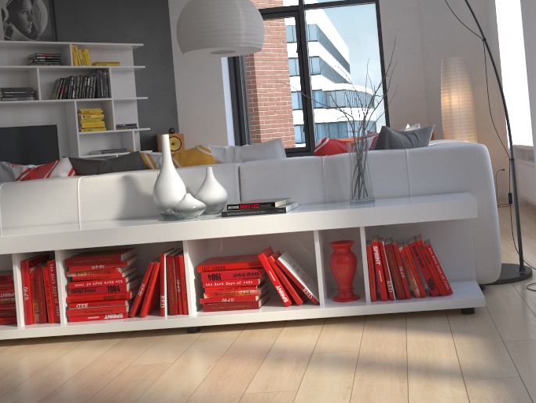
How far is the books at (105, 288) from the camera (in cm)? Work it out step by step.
Endpoints: (67, 295), (141, 281)
Actual size: about 35.4 cm
Size in pixels = sqrt((141 - 67)^2 + (295 - 281)^2) = 75 px
Focal length: about 700 px
Distance = focal length * actual size / size in pixels = 700 * 35.4 / 75 = 330.4 cm
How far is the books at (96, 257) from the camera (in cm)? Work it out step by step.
Endpoints: (65, 260), (135, 254)
Actual size: about 33.4 cm
Size in pixels = sqrt((135 - 65)^2 + (260 - 254)^2) = 70 px
Distance = focal length * actual size / size in pixels = 700 * 33.4 / 70 = 334.0 cm
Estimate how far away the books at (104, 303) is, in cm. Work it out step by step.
Endpoints: (67, 307), (132, 301)
Actual size: about 30.2 cm
Size in pixels = sqrt((132 - 67)^2 + (307 - 301)^2) = 65 px
Distance = focal length * actual size / size in pixels = 700 * 30.2 / 65 = 325.2 cm
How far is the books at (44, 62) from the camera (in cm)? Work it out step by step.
Endpoints: (27, 62), (61, 62)
Actual size: about 35.7 cm
Size in pixels = 61 - 27 = 34 px
Distance = focal length * actual size / size in pixels = 700 * 35.7 / 34 = 735.0 cm
